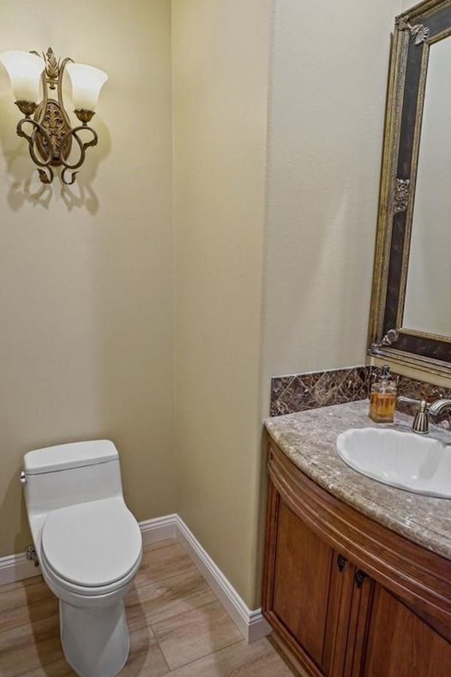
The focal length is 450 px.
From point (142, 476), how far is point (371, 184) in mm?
1698

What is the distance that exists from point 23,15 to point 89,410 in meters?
1.62

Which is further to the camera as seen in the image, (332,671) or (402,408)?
(402,408)

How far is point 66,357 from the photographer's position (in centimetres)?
200

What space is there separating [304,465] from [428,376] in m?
0.60

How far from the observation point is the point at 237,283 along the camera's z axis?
1.66 m

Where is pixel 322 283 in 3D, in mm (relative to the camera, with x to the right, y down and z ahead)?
(349, -197, 1636)

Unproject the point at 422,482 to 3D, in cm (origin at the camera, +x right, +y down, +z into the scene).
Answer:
(62, 46, 141)

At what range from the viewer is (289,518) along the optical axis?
1.51 m

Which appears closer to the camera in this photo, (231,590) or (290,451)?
(290,451)

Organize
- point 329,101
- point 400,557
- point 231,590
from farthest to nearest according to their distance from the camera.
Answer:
1. point 231,590
2. point 329,101
3. point 400,557

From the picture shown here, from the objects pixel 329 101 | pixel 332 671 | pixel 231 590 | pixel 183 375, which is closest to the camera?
pixel 332 671

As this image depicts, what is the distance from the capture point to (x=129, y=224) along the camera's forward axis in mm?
2066

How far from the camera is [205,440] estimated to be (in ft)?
6.59

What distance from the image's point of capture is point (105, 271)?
6.69 feet

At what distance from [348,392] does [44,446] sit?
1359 millimetres

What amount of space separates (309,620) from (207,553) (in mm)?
730

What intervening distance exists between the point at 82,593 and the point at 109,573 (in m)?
0.10

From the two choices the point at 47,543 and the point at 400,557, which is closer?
the point at 400,557

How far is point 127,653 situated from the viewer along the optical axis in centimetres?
164

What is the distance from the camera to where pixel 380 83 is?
164 cm

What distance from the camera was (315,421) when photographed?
62.7 inches

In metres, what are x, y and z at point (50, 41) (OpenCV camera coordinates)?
(-0.69, -1.17, 1.81)
